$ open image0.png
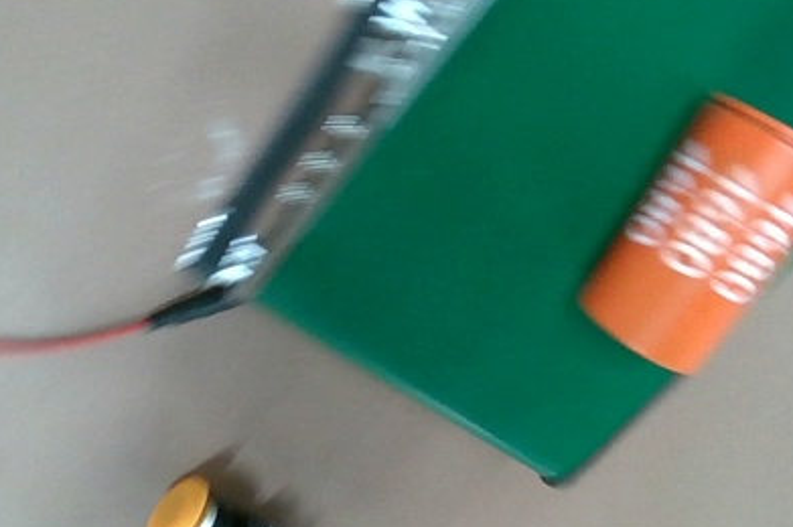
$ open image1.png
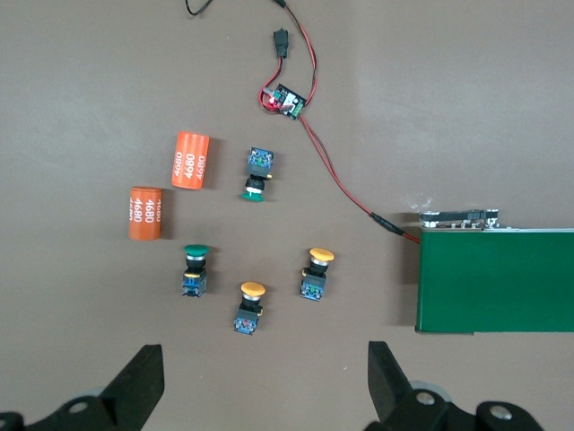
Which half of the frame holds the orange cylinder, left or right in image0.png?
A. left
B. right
B.
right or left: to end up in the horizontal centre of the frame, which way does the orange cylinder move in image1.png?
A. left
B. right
B.
